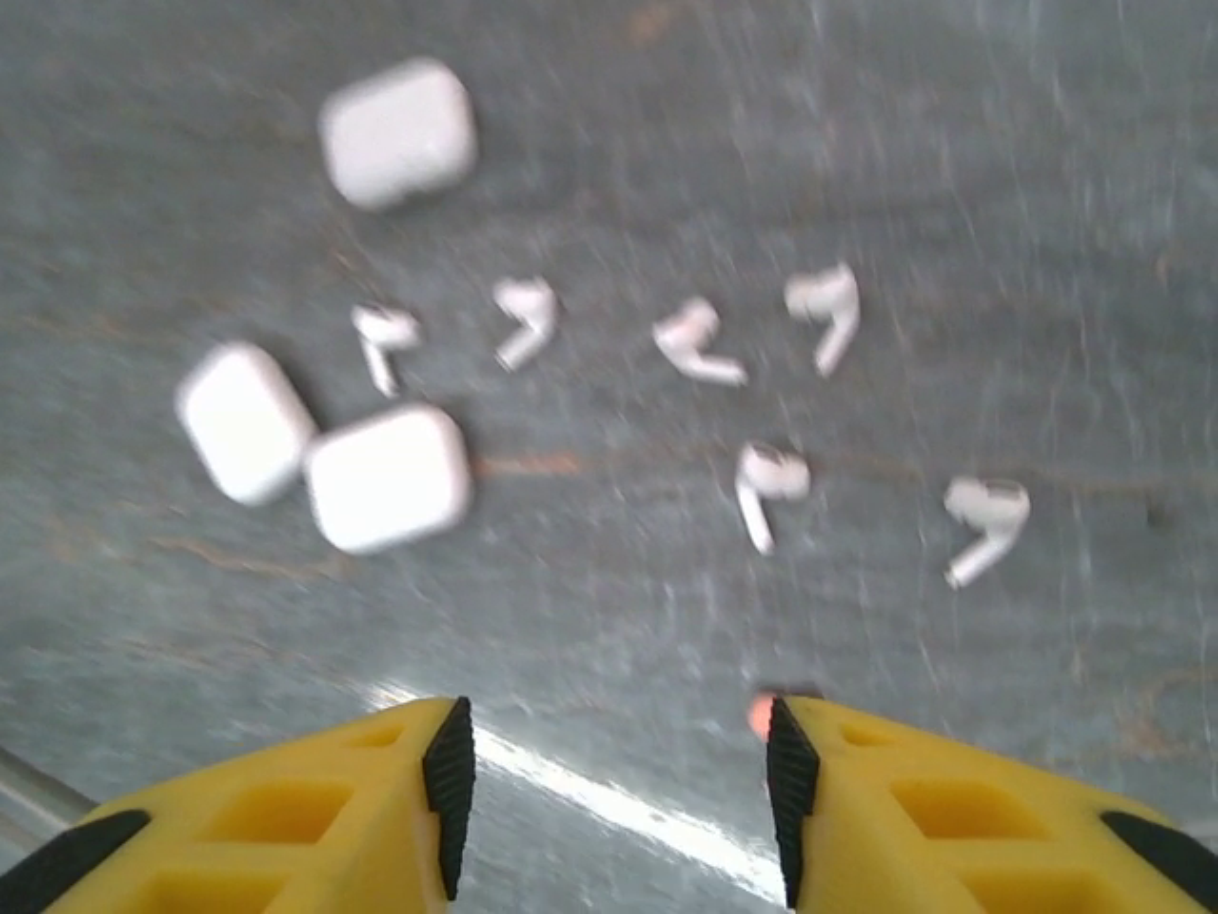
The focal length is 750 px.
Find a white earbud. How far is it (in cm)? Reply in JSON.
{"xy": [826, 296], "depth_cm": 23.3}
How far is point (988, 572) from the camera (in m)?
0.22
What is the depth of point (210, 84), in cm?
33.3
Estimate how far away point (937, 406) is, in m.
0.23
